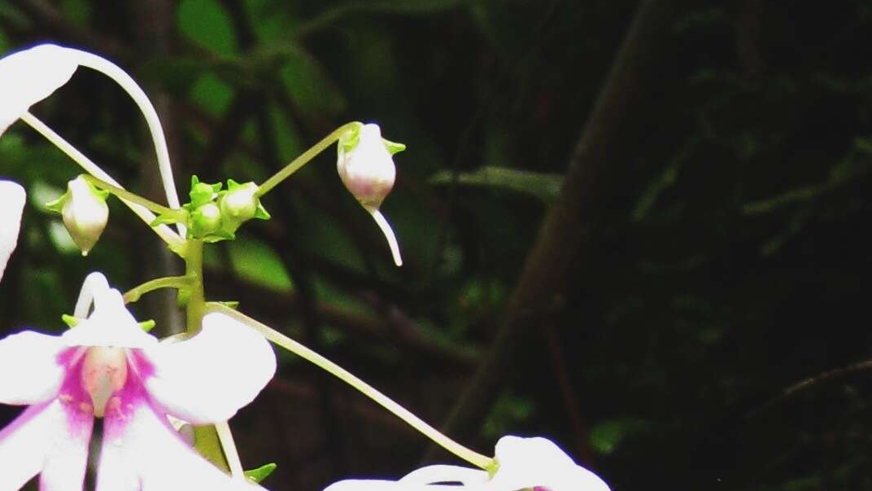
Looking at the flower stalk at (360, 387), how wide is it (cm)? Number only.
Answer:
0.1
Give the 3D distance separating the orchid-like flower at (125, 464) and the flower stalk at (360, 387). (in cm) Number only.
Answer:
2.7
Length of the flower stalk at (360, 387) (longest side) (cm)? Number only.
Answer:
3.5
